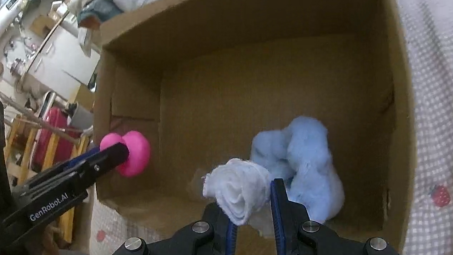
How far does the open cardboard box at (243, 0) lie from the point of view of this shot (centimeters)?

14.7cm

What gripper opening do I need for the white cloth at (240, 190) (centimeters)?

3.0cm

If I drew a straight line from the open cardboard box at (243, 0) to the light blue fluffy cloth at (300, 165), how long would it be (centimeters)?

12.9cm

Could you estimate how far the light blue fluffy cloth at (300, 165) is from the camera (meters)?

0.148m

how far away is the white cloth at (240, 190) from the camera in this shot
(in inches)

3.8in

